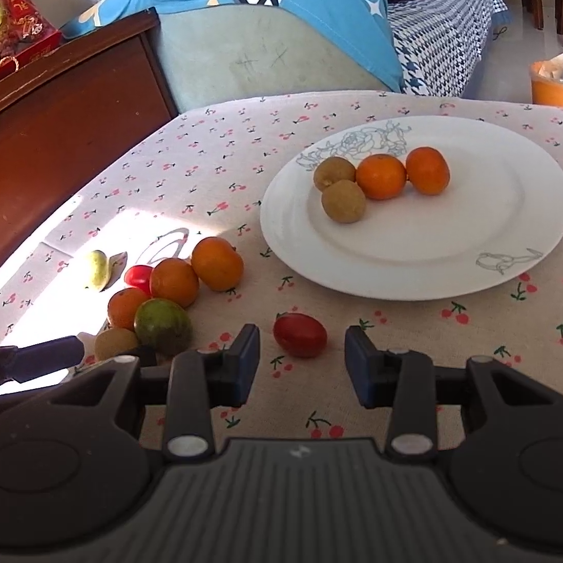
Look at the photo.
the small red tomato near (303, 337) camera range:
17.2 centimeters.
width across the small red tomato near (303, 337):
2.6 centimeters.
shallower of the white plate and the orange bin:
The white plate.
